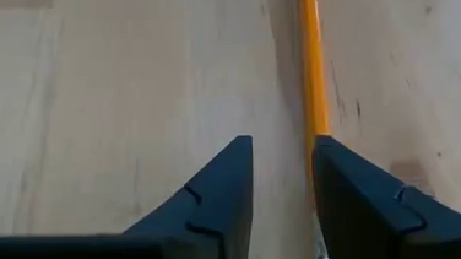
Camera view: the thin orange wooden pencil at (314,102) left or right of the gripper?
Right
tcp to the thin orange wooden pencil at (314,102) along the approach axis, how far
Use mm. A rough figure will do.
Approx. 29 mm
